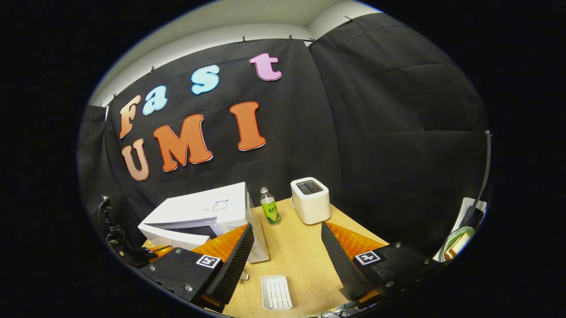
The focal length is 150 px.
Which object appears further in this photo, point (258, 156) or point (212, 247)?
point (258, 156)

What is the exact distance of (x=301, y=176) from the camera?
0.917 meters

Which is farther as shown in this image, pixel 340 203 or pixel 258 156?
pixel 340 203

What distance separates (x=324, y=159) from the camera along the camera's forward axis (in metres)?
0.948

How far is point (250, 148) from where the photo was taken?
799 mm

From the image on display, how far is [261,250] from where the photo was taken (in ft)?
1.055

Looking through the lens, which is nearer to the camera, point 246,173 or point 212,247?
point 212,247

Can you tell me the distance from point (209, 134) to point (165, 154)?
1.076 ft

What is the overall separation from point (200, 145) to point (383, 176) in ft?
3.506

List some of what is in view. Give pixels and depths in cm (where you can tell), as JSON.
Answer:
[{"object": "plate", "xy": [458, 242]}, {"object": "small white tray", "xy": [276, 292]}, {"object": "microwave", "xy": [201, 212], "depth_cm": 33.7}, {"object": "bottle", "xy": [269, 211], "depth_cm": 54.3}]

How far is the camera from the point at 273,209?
54.7cm

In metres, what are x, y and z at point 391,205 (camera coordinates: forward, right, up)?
(0.629, 0.635, -0.296)

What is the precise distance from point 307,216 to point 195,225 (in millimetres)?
403

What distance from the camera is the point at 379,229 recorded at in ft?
2.336

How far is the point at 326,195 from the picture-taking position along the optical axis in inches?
19.88

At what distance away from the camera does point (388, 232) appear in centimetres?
63.3

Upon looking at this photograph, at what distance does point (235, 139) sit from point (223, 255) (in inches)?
30.00

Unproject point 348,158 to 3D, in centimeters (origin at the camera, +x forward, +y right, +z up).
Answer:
(90.4, 43.7, 2.6)
